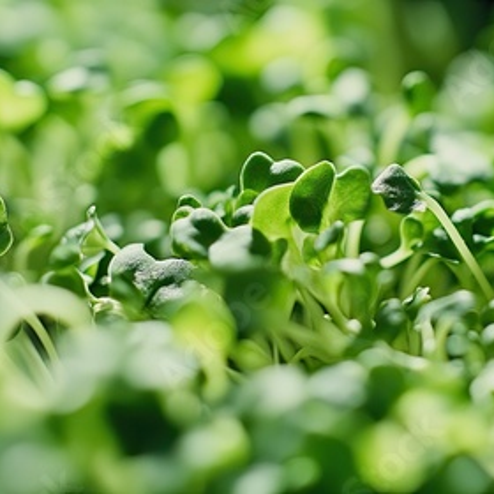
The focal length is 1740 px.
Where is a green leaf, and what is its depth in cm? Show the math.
Pixel: (147, 277)
Edges: (108, 272), (187, 279)
Size in the image = sqrt((187 - 108)^2 + (279 - 272)^2) = 79 px
Real size ≈ 1.1 cm
Distance from the camera = focal length * real size / size in the image = 1740 * 1.1 / 79 = 24.2 cm
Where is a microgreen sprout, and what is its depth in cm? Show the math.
Pixel: (417, 200)
Edges: (383, 172), (493, 297)
Size in the image = sqrt((493 - 383)^2 + (297 - 172)^2) = 167 px
Real size ≈ 2.3 cm
Distance from the camera = focal length * real size / size in the image = 1740 * 2.3 / 167 = 24.0 cm
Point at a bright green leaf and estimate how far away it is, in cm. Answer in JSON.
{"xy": [4, 99], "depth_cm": 30.1}
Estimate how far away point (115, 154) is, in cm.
30.1
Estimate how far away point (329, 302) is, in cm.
24.4
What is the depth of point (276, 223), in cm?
23.7
